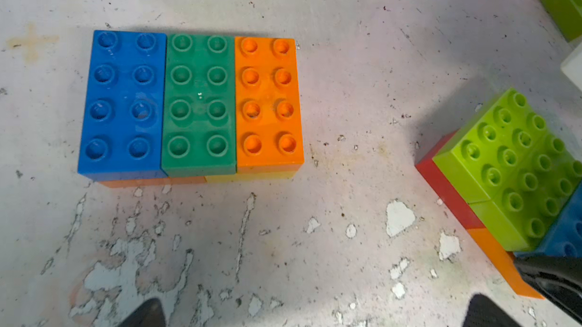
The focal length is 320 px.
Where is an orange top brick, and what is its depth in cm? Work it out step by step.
Location: (270, 138)
Edge pixels: (236, 105), (300, 103)
Apparent span = sqrt((300 - 236)^2 + (105 - 103)^2) = 64 px
Actual span: about 3.1 cm
Depth = focal length * actual span / apparent span = 320 * 3.1 / 64 = 15.5 cm
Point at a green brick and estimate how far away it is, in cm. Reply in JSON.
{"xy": [200, 124], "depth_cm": 14.8}
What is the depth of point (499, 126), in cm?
17.8
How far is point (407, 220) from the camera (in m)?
0.195
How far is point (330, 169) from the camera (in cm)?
19.4
